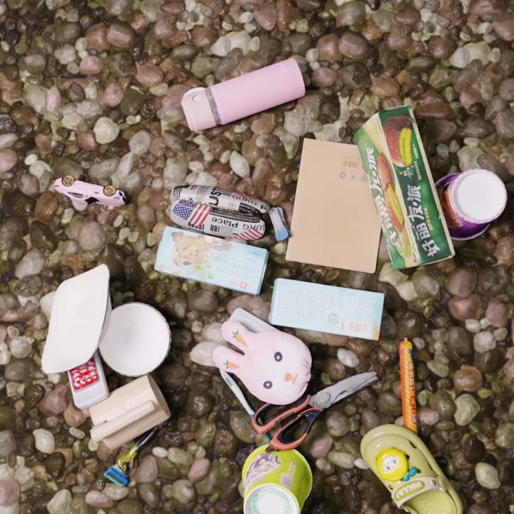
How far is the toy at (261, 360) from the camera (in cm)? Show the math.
Edges: (216, 347), (310, 379)
Actual size ≈ 15.6 cm
Apparent size = √((310 − 216)² + (379 − 347)²) = 99 px
Focal length ≈ 660 px
Distance from the camera = focal length × actual size ÷ apparent size = 660 × 15.6 ÷ 99 = 104.0 cm
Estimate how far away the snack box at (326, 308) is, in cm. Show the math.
Edges: (271, 300), (381, 317)
Actual size ≈ 17.9 cm
Apparent size = √((381 − 271)² + (317 − 300)²) = 111 px
Distance from the camera = focal length × actual size ÷ apparent size = 660 × 17.9 ÷ 111 = 106.4 cm
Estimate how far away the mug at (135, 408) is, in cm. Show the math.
Edges: (90, 435), (162, 393)
Actual size ≈ 12.9 cm
Apparent size = √((162 − 90)² + (435 − 393)²) = 83 px
Distance from the camera = focal length × actual size ÷ apparent size = 660 × 12.9 ÷ 83 = 102.6 cm
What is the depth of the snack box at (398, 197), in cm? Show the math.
Edges: (380, 112), (425, 264)
Actual size ≈ 24.7 cm
Apparent size = √((425 − 380)² + (264 − 112)²) = 159 px
Distance from the camera = focal length × actual size ÷ apparent size = 660 × 24.7 ÷ 159 = 102.5 cm
